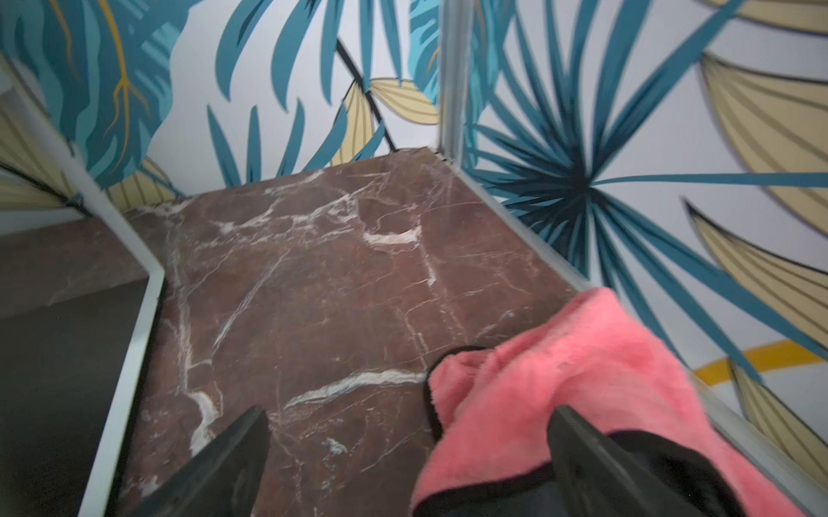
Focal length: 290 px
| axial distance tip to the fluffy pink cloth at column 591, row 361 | 2 inches |
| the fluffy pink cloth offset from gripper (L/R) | right 4 inches |
